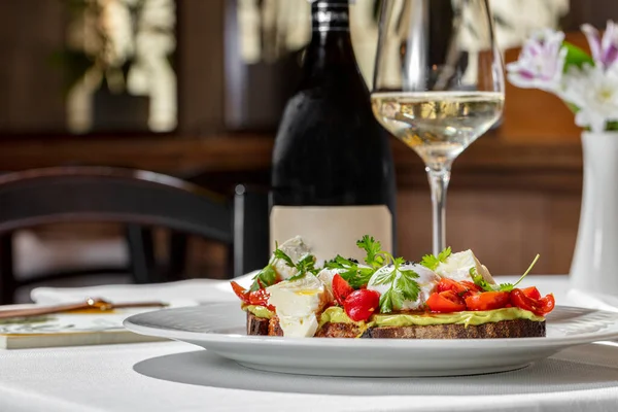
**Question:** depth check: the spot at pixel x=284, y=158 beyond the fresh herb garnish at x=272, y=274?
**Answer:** Yes.

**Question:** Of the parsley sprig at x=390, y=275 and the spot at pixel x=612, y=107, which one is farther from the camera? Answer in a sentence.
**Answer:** Ranking the spot at pixel x=612, y=107 and the parsley sprig at x=390, y=275 by depth, the farther comes out as the spot at pixel x=612, y=107.

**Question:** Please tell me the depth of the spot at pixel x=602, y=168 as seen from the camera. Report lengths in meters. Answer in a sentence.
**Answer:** The camera is separated from the spot at pixel x=602, y=168 by 1.41 metres.

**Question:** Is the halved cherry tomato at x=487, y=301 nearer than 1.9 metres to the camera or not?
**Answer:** Yes.

